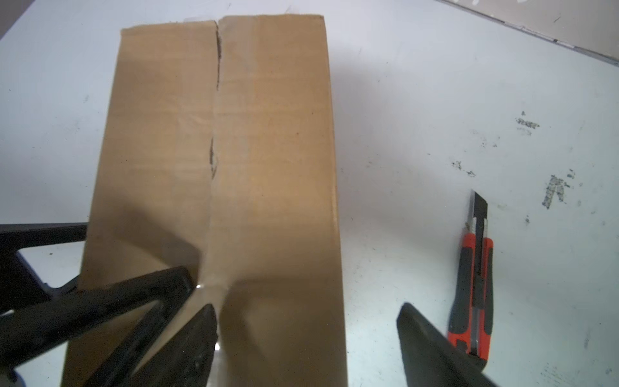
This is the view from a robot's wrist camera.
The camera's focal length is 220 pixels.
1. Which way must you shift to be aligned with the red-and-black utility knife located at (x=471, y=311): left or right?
Right.
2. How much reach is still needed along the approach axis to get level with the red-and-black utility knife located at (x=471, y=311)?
9.3 cm.
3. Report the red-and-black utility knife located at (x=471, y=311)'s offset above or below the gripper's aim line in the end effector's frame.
13.0 cm down.
